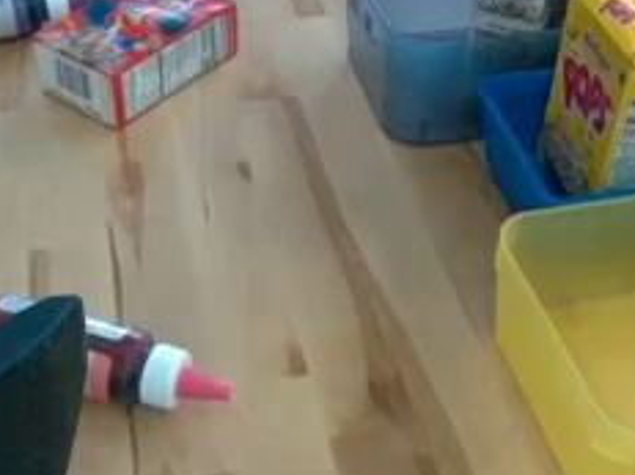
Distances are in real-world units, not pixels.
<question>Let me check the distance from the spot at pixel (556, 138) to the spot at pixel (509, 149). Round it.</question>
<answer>approx. 4 centimetres</answer>
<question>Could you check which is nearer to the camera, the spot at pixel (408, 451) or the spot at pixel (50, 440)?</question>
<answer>the spot at pixel (50, 440)</answer>
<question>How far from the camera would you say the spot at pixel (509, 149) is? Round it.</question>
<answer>approx. 49 centimetres</answer>
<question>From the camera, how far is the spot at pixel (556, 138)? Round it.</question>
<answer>approx. 51 centimetres</answer>
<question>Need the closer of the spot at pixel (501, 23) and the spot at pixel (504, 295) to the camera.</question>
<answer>the spot at pixel (504, 295)</answer>
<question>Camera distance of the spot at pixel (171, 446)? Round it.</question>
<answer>approx. 40 centimetres</answer>
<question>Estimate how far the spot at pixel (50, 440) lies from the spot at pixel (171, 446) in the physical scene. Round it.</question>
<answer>approx. 32 centimetres</answer>
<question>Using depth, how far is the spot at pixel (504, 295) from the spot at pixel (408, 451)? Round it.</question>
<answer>approx. 8 centimetres</answer>
